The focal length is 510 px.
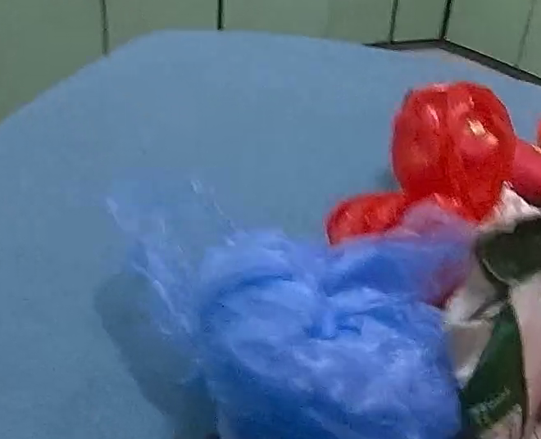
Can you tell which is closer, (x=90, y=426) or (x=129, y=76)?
(x=90, y=426)

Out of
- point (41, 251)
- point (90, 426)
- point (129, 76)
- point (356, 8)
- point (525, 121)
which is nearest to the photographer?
point (90, 426)

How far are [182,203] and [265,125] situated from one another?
0.098 m

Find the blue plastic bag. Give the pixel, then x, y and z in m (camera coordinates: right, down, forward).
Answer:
(336, 393), at (0.012, 0.032, 0.089)

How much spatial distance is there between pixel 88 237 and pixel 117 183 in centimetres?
4.7

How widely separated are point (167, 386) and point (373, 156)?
185 millimetres

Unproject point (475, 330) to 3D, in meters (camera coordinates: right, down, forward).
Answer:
(0.045, 0.023, 0.102)

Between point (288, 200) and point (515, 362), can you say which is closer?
point (515, 362)

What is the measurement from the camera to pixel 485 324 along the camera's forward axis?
10.2cm

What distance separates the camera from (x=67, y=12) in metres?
1.389

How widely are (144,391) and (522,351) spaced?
113mm

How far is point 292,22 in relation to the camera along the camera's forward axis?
1925 millimetres

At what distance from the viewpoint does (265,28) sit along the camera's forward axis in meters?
1.868

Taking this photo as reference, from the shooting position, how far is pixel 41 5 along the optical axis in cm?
132.2

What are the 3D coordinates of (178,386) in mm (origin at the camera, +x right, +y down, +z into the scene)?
(-30, 52, 153)

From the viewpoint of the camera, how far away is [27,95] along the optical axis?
1438 mm

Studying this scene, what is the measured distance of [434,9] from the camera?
239.2cm

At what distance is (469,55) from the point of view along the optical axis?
243.2 centimetres
